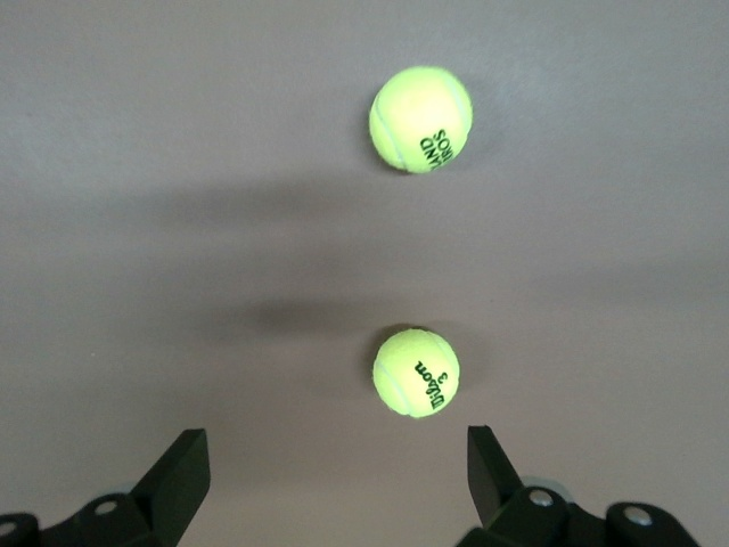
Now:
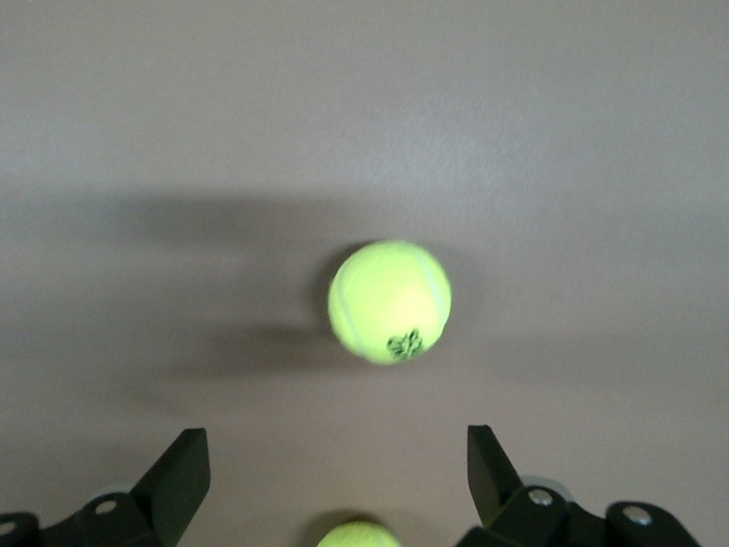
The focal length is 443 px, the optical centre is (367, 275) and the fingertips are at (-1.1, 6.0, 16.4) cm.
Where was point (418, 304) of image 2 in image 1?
[442, 105]
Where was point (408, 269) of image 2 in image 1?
[432, 78]
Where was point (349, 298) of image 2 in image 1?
[385, 110]
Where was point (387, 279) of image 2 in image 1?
[415, 88]
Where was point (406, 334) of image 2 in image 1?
[435, 134]
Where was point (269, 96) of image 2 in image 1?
out of view
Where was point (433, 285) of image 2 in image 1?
[454, 91]
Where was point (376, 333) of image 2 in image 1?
[409, 135]
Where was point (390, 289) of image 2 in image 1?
[418, 96]
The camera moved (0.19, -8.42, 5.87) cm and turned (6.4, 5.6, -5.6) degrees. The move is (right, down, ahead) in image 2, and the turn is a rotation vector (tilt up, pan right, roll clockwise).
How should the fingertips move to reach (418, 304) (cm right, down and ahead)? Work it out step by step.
In image 1: (442, 105)
Lens distortion: small
Without the rotation = (442, 105) rotated by (-6.4, -5.6, 5.6) degrees = (409, 167)
Disparity in y = 167 - 304 = -137 px
Pixels from centre = 167 - 275 = -108 px
Depth = (focal length · move down - pixels from centre · move ahead) / disparity = (443 · (-8.42) - (-108) · 5.87) / (-137) = (-3730.06 - (-633.96)) / (-137) = -3096.1 / (-137) = 22.6 cm
Right of the camera = (x - centre x) · depth / focal length = (418 - 367) · 22.6 / 443 = 2.6 cm
Down from the camera = (y - centre y) · depth / focal length = (304 - 275) · 22.6 / 443 = 1.5 cm
Offset = (right, down, depth) - fingertips = (2.6, 1.5, 22.6) - (-1.1, 6.0, 16.4) = (3.7, -4.5, 6.2) cm
If I closed now, would that point be between the fingertips? no
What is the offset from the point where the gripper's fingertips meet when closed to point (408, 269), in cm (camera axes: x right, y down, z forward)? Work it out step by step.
In image 1: (432, 78)
Lens distortion: small
Without the rotation = (432, 78) rotated by (-6.4, -5.6, 5.6) degrees = (402, 141)
Disparity in y = 141 - 269 = -128 px
Pixels from centre = 141 - 275 = -134 px
Depth = (focal length · move down - pixels from centre · move ahead) / disparity = (443 · (-8.42) - (-134) · 5.87) / (-128) = (-3730.06 - (-786.58)) / (-128) = -2943.48 / (-128) = 23.0 cm
Right of the camera = (x - centre x) · depth / focal length = (408 - 367) · 23.0 / 443 = 2.1 cm
Down from the camera = (y - centre y) · depth / focal length = (269 - 275) · 23.0 / 443 = -0.3 cm
Offset = (right, down, depth) - fingertips = (2.1, -0.3, 23.0) - (-1.1, 6.0, 16.4) = (3.2, -6.3, 6.6) cm
If I closed now, would that point be between the fingertips? no
